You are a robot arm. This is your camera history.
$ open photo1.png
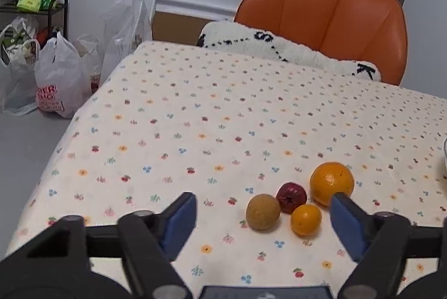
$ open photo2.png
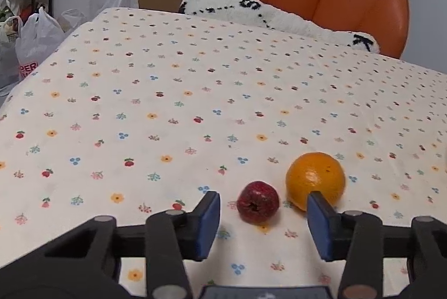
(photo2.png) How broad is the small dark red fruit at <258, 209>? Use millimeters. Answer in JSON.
{"answer_mm": 24}
